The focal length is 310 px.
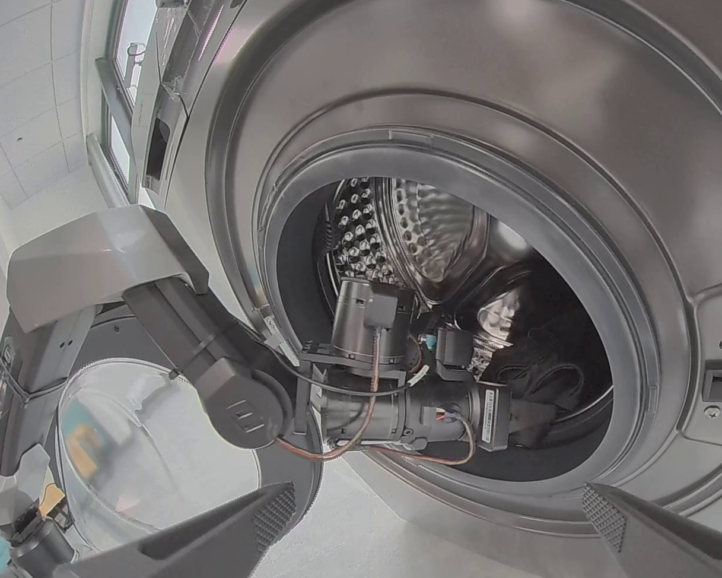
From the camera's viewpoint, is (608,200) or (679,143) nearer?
(679,143)

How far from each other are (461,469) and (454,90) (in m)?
0.316

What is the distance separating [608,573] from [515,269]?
437 millimetres

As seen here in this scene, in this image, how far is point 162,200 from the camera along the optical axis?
362 millimetres

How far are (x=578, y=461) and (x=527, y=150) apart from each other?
8.06 inches

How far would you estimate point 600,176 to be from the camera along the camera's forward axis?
0.085 meters

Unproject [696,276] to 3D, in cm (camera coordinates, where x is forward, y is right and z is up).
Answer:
(7.1, 11.9, 1.0)

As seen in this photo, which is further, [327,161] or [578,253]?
[327,161]

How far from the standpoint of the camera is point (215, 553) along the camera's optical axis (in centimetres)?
5.7

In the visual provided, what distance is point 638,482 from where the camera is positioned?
12.7 centimetres

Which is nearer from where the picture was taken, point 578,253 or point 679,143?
point 679,143

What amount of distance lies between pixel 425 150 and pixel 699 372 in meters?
0.157

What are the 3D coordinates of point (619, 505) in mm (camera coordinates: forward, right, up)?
(54, 72, -62)

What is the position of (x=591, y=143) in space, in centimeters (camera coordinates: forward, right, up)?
(8.2, 7.5, 5.3)

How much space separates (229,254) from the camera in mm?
320

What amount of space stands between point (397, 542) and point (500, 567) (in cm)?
21.0

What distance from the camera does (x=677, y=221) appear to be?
0.229 ft

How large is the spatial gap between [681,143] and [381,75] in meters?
0.119

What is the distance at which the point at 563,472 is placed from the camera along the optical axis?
0.170 meters

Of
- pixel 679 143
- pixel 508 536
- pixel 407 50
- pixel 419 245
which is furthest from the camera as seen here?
pixel 419 245

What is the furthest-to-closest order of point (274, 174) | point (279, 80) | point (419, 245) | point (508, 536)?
1. point (419, 245)
2. point (508, 536)
3. point (274, 174)
4. point (279, 80)

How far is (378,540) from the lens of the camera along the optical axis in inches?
19.40

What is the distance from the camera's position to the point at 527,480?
0.204 metres
